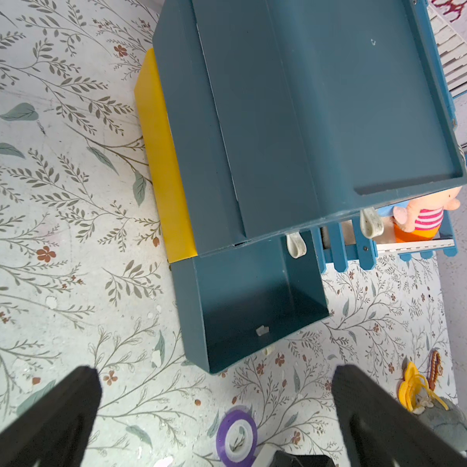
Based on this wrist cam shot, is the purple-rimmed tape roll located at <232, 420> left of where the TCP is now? No
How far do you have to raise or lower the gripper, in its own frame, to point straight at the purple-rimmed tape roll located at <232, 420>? Down by 9.3 inches
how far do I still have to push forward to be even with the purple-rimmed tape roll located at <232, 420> Roughly 4.6 inches
